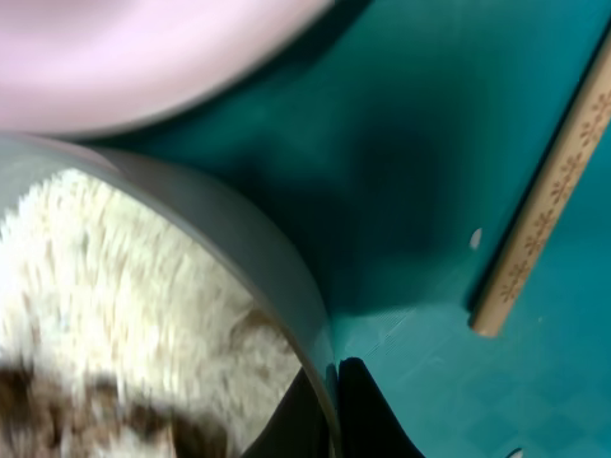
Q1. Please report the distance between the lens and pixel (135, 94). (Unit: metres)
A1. Roughly 0.095 metres.

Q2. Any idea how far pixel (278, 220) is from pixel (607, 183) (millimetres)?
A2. Best guess: 78 millimetres.

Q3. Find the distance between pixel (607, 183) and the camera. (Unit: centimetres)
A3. It's 8.8 centimetres away.

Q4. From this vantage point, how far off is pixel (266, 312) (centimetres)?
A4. About 10.0 centimetres from the camera.

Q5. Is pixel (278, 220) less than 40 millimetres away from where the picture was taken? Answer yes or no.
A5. No.

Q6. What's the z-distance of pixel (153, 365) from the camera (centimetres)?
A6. Its depth is about 11.2 centimetres.

